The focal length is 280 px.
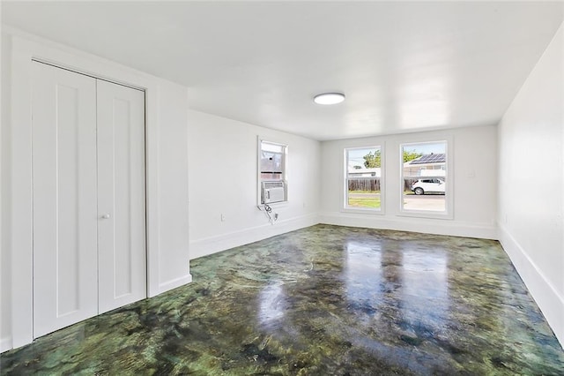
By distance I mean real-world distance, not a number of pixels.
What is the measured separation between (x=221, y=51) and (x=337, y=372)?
8.38ft

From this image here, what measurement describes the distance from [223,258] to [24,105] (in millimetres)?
3032

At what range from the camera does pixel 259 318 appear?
8.13 ft

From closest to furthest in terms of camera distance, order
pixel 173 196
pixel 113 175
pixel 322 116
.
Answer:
pixel 113 175 < pixel 173 196 < pixel 322 116

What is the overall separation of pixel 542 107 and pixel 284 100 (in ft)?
8.81

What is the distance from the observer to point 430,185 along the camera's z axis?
635 centimetres

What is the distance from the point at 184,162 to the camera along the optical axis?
10.8 feet

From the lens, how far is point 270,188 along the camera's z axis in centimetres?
597

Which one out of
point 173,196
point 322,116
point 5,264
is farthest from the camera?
point 322,116

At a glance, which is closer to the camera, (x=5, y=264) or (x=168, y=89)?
(x=5, y=264)

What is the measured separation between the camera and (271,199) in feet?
19.5

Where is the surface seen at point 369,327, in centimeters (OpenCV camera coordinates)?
(72, 114, 229)

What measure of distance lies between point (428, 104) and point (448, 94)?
42 cm

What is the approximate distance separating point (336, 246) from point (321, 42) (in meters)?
3.69

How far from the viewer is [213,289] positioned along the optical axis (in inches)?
123

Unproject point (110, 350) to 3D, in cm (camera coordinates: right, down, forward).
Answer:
(-124, 117, 202)

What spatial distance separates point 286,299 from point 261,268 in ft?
3.55

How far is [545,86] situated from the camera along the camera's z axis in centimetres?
243

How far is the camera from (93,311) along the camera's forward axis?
99.0 inches

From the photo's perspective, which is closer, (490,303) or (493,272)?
(490,303)

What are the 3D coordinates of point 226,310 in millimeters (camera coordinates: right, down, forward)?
(-528, 1151, 2637)

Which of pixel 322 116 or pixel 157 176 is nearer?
pixel 157 176

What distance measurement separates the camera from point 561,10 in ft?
5.83
